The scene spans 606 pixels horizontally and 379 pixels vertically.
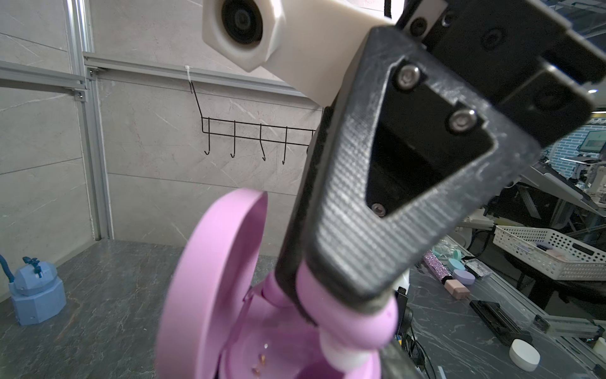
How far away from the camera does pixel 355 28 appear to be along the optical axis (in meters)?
0.10

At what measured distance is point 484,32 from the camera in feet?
0.23

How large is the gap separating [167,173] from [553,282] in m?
1.47

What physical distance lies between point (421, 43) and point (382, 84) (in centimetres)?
3.8

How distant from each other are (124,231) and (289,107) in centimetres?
66.4

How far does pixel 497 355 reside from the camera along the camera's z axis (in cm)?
45.6

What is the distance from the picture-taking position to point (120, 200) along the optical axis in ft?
2.20

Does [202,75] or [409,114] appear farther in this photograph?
[202,75]

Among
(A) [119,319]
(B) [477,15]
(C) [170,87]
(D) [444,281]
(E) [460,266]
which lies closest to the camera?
(B) [477,15]

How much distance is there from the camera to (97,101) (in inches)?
23.26

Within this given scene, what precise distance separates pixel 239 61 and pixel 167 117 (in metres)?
0.64

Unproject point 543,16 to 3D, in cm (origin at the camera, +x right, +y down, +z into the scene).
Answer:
(6.9, -4.3, 6.0)

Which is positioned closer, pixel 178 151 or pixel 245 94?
pixel 245 94

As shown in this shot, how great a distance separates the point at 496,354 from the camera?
458mm

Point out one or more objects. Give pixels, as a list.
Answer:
- charging case (210, 279)

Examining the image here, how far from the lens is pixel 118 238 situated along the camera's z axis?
70.4 cm

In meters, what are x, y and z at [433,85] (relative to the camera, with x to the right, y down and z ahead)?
(0.041, -0.028, 0.067)

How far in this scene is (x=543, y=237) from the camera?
1.04m
